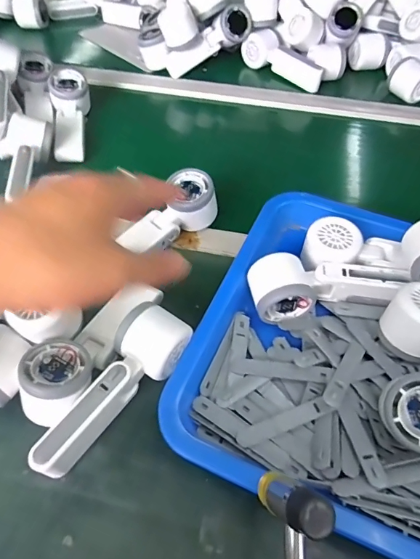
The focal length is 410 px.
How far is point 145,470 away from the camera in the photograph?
0.343 m

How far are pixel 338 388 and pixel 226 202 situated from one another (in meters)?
0.803

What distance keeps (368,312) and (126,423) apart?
0.256 metres

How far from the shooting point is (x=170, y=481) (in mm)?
336

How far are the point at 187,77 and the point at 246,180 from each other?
35.9cm

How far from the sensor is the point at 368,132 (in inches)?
73.02

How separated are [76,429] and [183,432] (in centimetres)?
8.5

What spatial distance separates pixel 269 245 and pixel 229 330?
0.403 feet

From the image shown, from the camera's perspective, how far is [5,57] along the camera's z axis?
621 millimetres

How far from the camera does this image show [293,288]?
39.3 cm

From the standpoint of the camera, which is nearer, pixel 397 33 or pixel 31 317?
pixel 31 317

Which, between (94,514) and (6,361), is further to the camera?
(6,361)

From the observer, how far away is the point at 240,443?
0.339 m

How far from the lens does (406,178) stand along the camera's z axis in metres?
1.754

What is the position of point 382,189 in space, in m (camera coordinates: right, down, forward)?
(0.787, -0.409, 1.871)

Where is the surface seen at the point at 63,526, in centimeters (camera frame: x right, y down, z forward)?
(-11.4, 19.3, 32.0)

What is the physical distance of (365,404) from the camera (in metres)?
0.355

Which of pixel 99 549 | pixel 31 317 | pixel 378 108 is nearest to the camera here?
pixel 99 549

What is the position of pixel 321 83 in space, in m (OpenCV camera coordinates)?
(0.201, -0.352, 0.738)

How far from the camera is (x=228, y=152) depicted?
97.8cm

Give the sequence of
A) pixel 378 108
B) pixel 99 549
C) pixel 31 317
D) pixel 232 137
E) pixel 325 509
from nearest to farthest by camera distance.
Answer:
pixel 325 509
pixel 99 549
pixel 31 317
pixel 378 108
pixel 232 137

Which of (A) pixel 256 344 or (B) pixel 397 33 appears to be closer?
(A) pixel 256 344

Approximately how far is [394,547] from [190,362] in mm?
203
